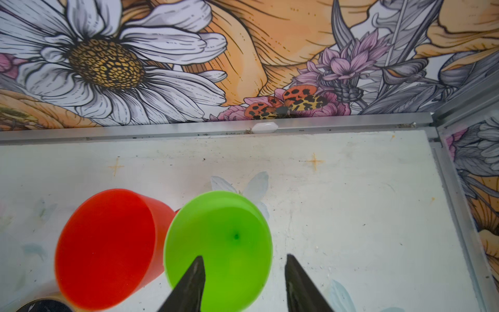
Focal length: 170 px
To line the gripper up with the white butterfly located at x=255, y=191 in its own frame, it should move 2.3 cm to the right and 8.9 cm down.
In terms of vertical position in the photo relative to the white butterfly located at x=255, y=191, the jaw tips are further down.
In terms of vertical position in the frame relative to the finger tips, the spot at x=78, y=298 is further down.
